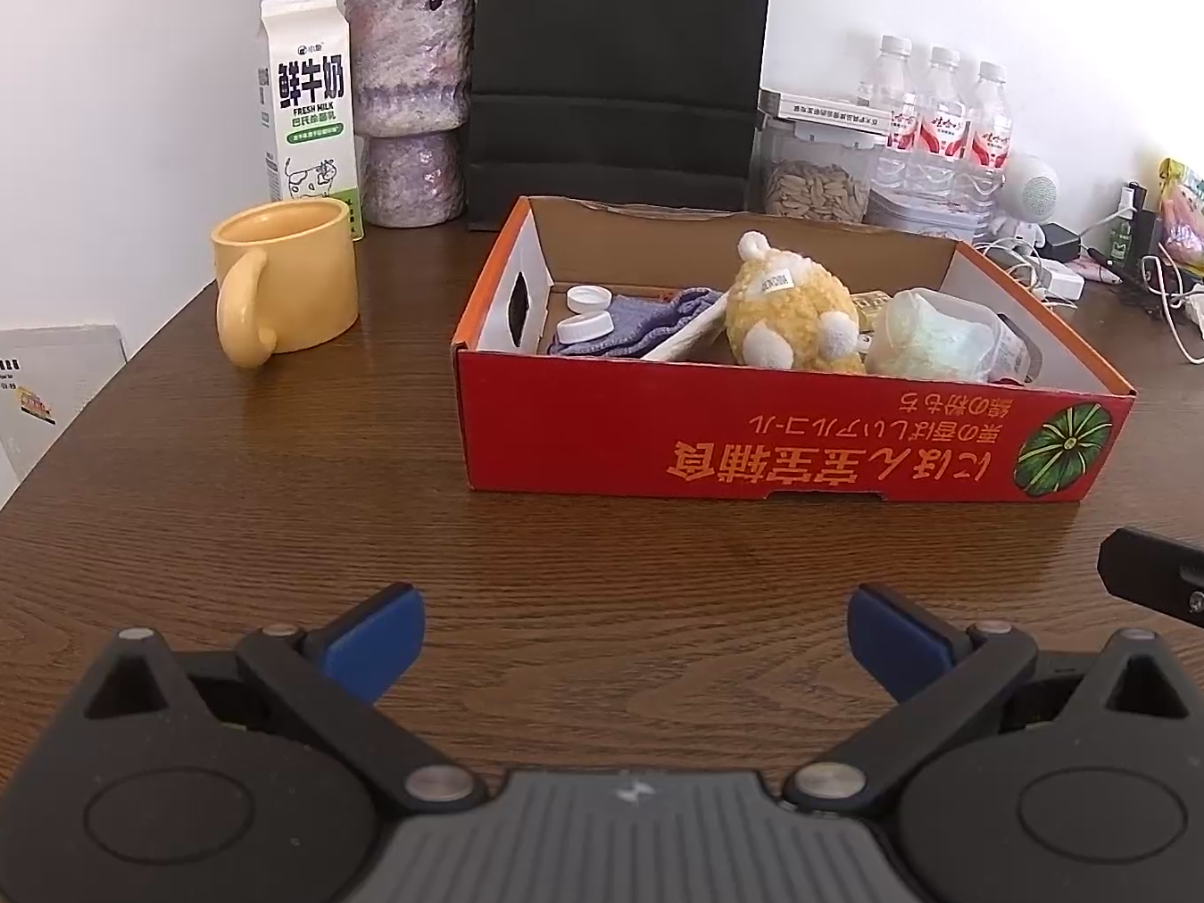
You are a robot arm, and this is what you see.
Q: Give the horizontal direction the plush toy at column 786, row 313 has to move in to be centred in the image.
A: left
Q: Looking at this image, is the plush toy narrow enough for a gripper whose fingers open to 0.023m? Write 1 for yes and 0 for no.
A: 0
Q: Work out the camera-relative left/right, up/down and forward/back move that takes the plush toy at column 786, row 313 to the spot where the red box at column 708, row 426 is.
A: 0.028m to the left, then 0.043m down, then 0.019m forward
